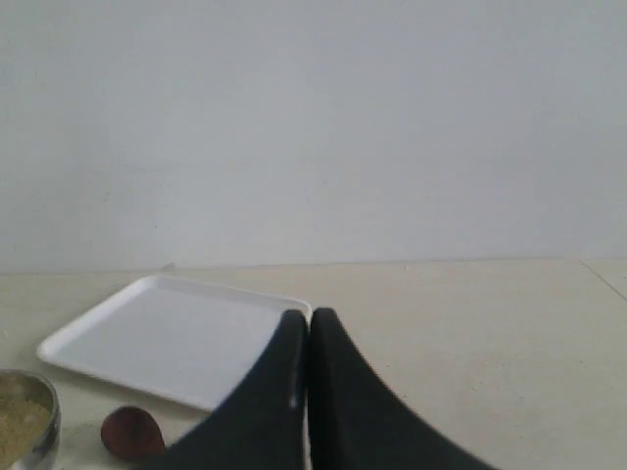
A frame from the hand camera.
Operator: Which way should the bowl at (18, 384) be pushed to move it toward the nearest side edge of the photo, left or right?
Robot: Left.
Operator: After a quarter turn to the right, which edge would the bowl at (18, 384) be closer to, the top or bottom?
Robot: Top.
